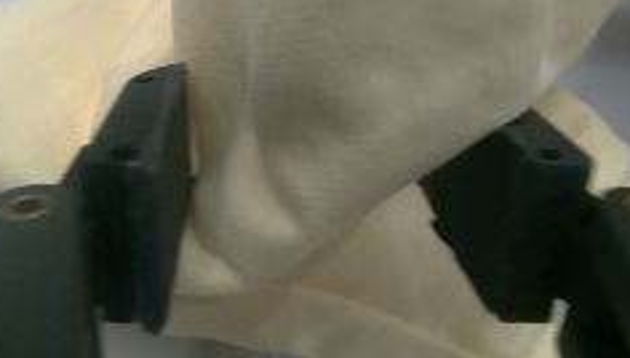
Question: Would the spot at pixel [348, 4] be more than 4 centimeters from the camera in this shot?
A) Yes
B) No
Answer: A

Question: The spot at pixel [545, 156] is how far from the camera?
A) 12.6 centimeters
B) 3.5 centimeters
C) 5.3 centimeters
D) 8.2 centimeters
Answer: D

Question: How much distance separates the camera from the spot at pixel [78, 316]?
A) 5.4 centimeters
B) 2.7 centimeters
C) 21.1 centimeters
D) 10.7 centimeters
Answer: A

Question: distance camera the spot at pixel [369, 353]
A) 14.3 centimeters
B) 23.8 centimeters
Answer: A

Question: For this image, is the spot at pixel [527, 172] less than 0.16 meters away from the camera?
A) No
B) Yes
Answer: B

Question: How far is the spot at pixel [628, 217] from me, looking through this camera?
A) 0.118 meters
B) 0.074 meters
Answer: B

